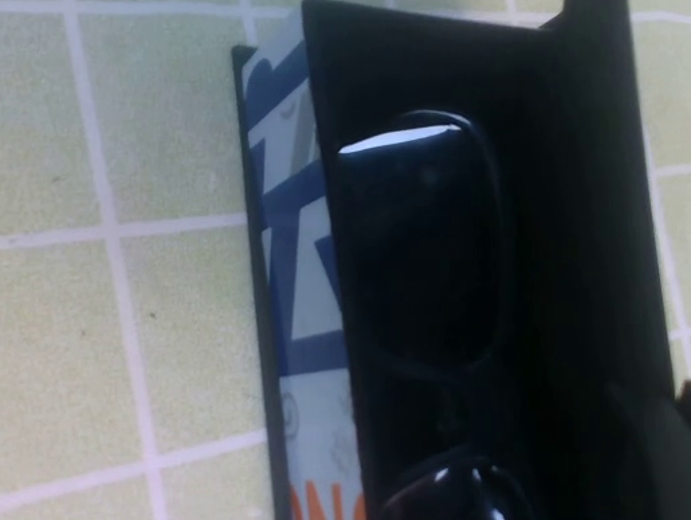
1. What's the distance from my viewpoint to the open case at (287, 362)? Answer in cm. Just the number.
17.2
2. Guess how far pixel (71, 19) is from the lens. Answer in cm. Just the number.
17.9
3. From the open case at (287, 362), how far is pixel (137, 419)? Answer in cm. Just the number.
3.3
4. Not the pixel distance, the real one: how far is pixel (97, 195) from pixel (236, 24)? Answer in cm. Just the number.
5.5
5. Tell me how far into the scene pixel (479, 383) sits, measured from the camera. Answer in cm. Just the number.
18.7
6. If I'm looking through this camera, how far away is pixel (137, 419)? Answer in cm. Just the number.
16.6
7. What distance separates pixel (181, 36) from the camera? Answer in cm. Just the number.
18.9
8. Calculate the distance from pixel (181, 36) to pixel (534, 300). Answer in cm. Just the number.
10.0
